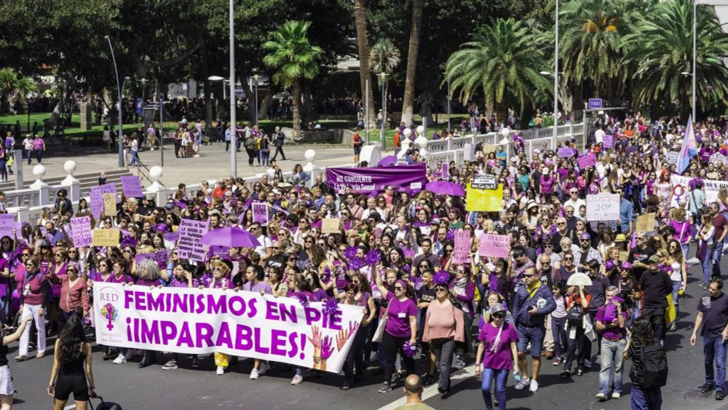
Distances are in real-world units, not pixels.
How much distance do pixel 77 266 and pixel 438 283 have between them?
5132mm

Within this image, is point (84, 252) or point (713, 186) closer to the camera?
point (84, 252)

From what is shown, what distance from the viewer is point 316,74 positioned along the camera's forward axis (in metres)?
54.0

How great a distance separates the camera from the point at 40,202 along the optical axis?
26.5 m

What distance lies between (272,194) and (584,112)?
1989 cm

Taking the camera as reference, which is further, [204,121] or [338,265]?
[204,121]

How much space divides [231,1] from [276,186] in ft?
31.8

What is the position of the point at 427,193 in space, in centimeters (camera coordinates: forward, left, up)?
(2138, -121, 22)

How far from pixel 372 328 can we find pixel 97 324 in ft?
11.8

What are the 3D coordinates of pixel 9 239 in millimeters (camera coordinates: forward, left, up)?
(16219, 5117, -493)

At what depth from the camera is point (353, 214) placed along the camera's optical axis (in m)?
20.3

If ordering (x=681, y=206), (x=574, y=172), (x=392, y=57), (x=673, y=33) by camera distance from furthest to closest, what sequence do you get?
(x=392, y=57), (x=673, y=33), (x=574, y=172), (x=681, y=206)

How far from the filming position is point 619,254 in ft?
46.6

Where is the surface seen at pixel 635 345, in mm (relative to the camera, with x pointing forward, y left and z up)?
(10594, -2554, -1323)

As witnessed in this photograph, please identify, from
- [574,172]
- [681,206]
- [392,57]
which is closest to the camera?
[681,206]

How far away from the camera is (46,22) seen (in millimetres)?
45188

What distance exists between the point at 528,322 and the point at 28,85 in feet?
216

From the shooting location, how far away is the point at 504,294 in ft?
46.3

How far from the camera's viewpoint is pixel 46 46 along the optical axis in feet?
153

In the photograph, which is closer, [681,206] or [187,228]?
[187,228]

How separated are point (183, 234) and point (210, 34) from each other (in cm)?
3829

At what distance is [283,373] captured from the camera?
13.7 metres

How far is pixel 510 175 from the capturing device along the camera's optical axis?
26016 mm
